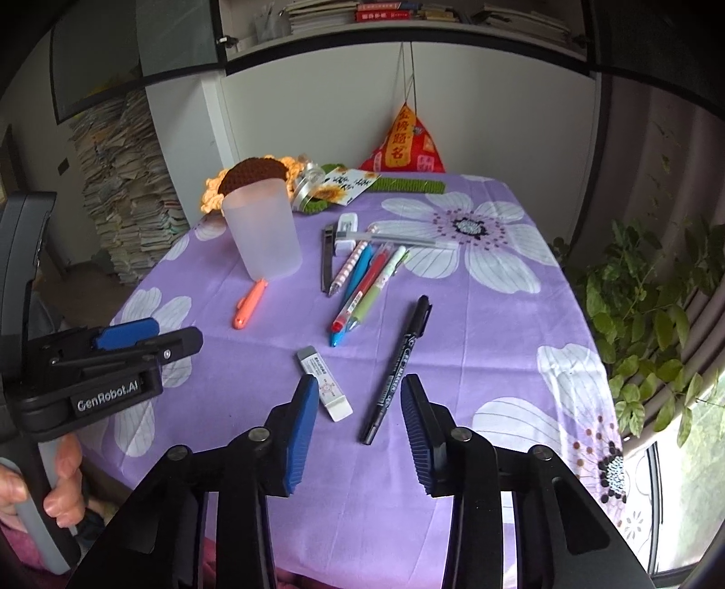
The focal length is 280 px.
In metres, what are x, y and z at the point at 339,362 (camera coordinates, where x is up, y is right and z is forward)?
(-0.042, -0.016, 0.218)

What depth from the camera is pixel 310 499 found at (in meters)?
0.144

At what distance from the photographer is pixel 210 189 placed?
0.428m

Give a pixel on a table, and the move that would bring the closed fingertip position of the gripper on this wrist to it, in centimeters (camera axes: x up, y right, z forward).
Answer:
(453,362), offset (-0.5, 7.1, 7.6)

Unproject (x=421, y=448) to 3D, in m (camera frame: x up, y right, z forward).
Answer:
(-0.044, 0.019, 0.079)

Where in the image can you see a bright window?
[688, 475]

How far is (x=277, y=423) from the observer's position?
3.27 inches

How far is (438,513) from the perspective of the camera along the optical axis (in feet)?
0.428

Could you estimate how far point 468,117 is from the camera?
541mm

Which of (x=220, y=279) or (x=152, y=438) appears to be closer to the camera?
(x=152, y=438)

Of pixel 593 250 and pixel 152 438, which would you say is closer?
pixel 152 438

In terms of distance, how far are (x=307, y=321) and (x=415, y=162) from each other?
0.442 meters

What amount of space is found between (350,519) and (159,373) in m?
0.135

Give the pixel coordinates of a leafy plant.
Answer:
(656, 308)

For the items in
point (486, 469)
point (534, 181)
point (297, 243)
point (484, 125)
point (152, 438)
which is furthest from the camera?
point (534, 181)

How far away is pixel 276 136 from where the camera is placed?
64.7cm

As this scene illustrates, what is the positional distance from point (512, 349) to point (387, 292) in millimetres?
128

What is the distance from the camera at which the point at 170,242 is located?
1011 millimetres

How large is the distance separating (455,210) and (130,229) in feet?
4.678

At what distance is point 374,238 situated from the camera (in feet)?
1.034
